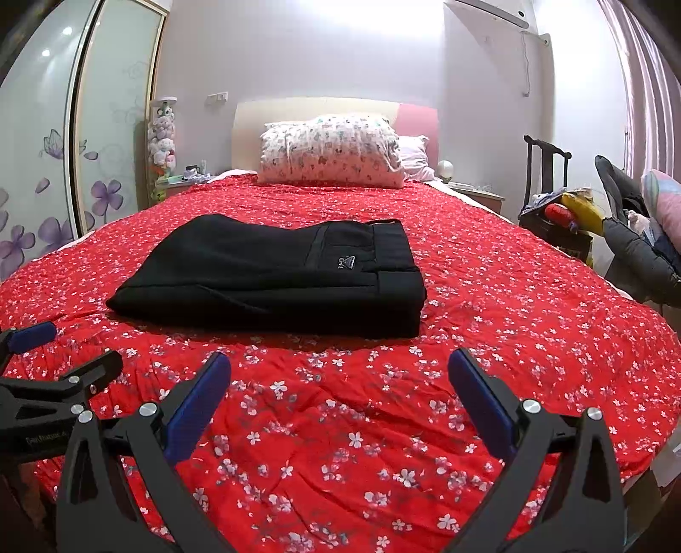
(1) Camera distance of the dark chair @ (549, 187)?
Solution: ~1.35 meters
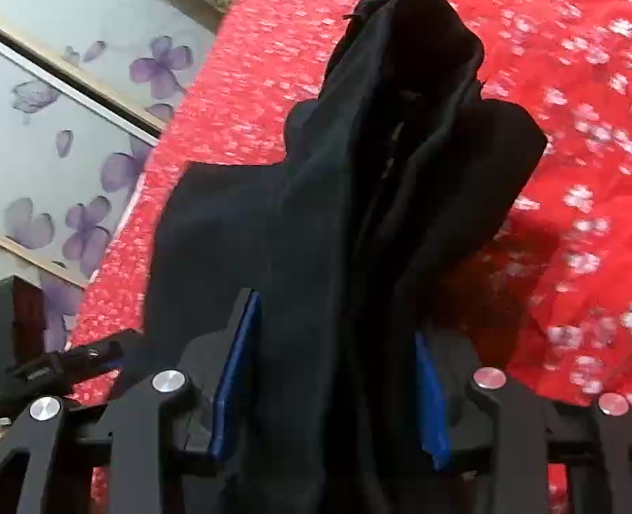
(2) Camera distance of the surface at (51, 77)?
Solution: ~1.49 meters
